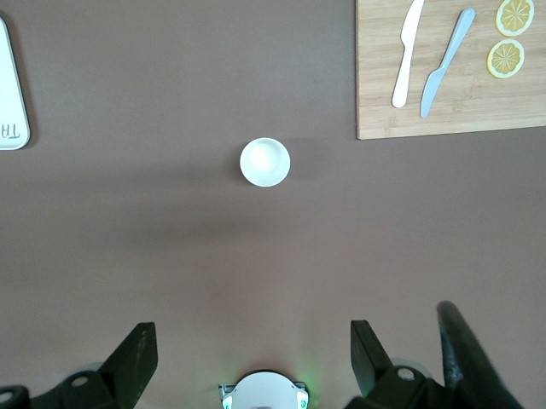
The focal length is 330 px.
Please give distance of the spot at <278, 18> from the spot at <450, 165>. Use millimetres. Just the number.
395

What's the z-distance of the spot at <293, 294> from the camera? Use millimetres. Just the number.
662

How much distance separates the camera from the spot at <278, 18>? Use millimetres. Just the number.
527

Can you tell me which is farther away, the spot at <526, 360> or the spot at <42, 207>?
spot at <526, 360>

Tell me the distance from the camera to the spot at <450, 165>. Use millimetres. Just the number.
597

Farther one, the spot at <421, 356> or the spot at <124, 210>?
spot at <421, 356>

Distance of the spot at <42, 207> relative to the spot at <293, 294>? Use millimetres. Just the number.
500

